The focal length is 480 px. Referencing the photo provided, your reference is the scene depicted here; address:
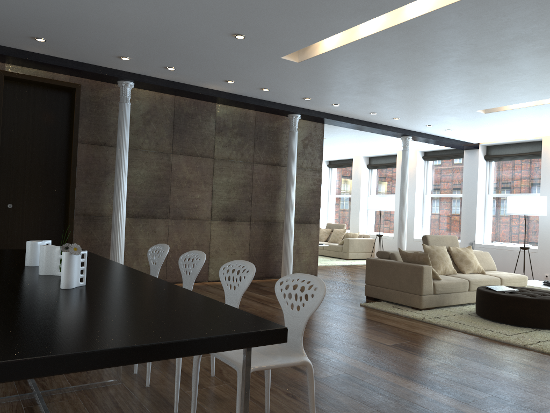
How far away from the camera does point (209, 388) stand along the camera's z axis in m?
3.12

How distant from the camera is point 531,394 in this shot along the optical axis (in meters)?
3.29

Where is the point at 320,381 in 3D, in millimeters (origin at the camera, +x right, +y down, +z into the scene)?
(319, 1229, 3347)

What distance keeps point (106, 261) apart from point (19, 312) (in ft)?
6.05

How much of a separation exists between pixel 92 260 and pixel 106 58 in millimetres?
3261

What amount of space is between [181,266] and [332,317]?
2296 millimetres

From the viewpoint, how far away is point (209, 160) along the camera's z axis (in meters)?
7.69

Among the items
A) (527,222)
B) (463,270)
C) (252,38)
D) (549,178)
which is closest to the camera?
(252,38)

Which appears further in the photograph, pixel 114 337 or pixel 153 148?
pixel 153 148

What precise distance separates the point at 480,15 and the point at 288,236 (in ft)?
16.0

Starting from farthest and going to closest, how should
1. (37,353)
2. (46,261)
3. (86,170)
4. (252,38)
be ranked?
(86,170) > (252,38) > (46,261) > (37,353)

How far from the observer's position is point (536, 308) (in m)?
5.27

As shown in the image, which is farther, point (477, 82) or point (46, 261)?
point (477, 82)

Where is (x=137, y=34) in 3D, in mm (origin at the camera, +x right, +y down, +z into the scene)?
(-1463, -1830, 5080)

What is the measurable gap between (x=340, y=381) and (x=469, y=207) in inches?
356

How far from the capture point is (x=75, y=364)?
1.39 m

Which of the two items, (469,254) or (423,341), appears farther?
(469,254)

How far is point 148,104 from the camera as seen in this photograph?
711 centimetres

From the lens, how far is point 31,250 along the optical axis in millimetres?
3208

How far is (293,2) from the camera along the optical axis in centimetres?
413

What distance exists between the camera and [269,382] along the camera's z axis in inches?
108

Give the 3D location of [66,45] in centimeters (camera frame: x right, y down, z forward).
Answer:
(-242, -187, 553)

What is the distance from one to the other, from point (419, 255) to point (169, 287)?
433 centimetres
